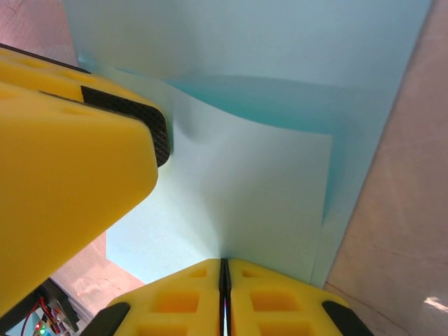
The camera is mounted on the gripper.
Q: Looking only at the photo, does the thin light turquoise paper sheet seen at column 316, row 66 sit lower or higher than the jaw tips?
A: higher
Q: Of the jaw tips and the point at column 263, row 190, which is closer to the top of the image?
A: the point at column 263, row 190
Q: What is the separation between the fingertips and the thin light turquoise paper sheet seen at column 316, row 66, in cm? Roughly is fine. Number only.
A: 7
